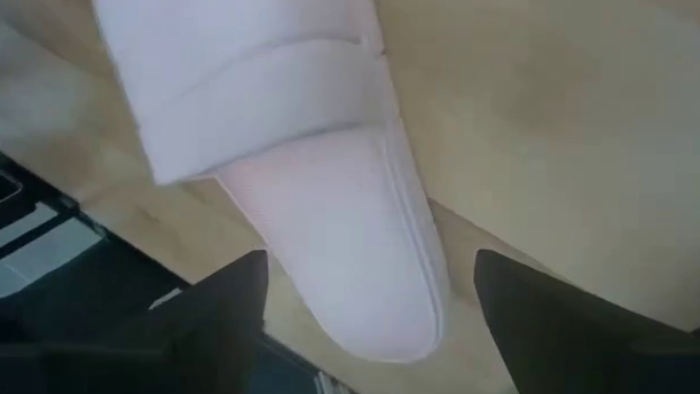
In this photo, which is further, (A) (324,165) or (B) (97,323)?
(B) (97,323)

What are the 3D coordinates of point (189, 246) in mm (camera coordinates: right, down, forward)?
(-123, 38, 282)

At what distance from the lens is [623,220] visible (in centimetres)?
14.7

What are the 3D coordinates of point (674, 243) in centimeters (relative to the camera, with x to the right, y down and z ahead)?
(12.5, 1.8, 14.4)

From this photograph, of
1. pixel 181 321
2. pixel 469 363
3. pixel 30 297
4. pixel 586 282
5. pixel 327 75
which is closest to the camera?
pixel 181 321

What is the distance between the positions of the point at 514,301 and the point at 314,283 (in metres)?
0.130

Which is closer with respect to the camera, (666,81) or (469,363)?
(666,81)

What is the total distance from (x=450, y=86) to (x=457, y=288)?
10.7 cm

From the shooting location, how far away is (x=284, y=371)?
0.316 metres

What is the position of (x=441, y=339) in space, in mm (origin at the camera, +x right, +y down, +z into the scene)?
(46, 71, 187)

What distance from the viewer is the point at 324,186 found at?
0.161 meters

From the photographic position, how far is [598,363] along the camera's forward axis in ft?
0.212

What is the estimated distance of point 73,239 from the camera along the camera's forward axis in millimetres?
308

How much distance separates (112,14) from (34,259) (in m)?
0.266

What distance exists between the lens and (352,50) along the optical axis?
4.44 inches

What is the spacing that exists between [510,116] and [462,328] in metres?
0.127

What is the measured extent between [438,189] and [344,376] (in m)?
0.196

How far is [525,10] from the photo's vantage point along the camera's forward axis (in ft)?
0.402

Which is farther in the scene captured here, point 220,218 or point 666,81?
point 220,218

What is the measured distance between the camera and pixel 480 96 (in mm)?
142

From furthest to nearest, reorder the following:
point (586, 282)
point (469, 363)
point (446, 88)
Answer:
point (469, 363) → point (586, 282) → point (446, 88)

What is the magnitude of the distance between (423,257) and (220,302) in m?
0.110

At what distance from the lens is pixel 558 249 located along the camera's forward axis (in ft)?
0.540
